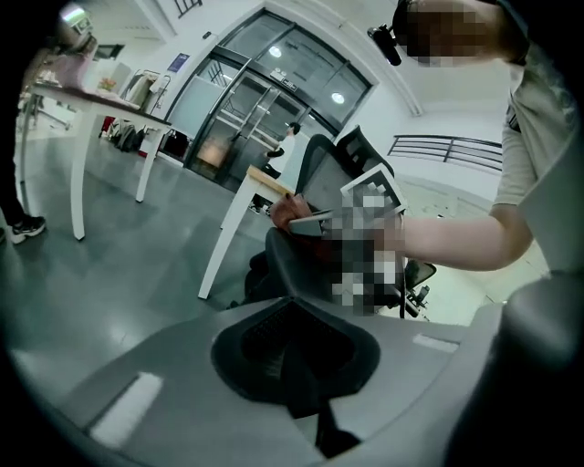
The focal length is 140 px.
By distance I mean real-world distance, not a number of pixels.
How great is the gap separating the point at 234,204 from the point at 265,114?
285.5cm

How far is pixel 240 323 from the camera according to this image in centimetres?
6.5

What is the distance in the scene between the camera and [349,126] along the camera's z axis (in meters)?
2.522

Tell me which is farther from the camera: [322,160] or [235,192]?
[235,192]

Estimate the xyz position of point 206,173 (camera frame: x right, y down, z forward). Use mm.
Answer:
(-1724, -1190, 2469)

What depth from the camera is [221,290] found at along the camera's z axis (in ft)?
2.586

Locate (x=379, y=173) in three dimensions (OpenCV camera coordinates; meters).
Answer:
(0.111, -0.073, 0.150)

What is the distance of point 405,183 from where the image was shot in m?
2.852

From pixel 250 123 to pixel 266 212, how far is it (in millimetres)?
1854

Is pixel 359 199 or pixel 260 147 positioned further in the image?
pixel 260 147

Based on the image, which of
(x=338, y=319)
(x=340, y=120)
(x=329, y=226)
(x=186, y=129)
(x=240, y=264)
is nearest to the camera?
(x=338, y=319)

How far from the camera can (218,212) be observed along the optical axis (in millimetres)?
1653

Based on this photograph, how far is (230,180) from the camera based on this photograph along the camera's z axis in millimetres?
2653

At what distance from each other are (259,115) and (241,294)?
3.062m

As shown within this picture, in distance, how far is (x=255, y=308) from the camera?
83mm

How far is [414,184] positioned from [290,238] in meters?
3.876

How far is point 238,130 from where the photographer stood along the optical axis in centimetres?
226.8

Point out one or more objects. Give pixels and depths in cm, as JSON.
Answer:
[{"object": "cloth", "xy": [285, 211], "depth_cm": 26.5}, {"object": "dark armrest", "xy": [285, 265], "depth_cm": 17.3}]
